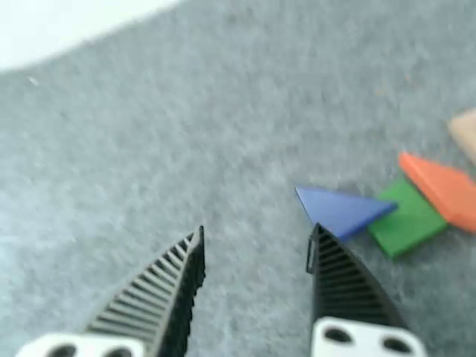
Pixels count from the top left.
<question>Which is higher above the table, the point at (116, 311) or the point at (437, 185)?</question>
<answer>the point at (116, 311)</answer>
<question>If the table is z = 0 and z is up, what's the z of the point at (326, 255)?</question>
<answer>107 millimetres</answer>
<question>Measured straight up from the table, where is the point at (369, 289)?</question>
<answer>114 millimetres</answer>
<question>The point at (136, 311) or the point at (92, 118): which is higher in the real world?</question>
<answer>the point at (136, 311)</answer>
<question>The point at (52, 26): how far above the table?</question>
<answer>28 millimetres</answer>
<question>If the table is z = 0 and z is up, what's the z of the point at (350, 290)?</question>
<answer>116 millimetres</answer>
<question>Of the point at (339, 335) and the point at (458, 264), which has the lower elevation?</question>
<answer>the point at (458, 264)</answer>
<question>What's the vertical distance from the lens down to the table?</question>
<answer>213 millimetres</answer>
